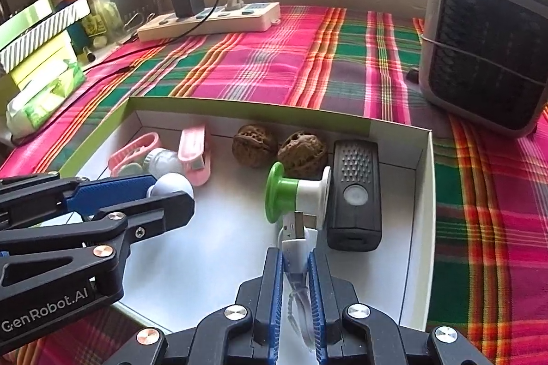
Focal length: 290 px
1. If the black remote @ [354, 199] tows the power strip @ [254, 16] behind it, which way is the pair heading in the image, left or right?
Right.
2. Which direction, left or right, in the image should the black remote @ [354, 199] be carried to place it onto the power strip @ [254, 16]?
Left.
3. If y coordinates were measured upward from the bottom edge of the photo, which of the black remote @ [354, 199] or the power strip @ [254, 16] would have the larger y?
The power strip.
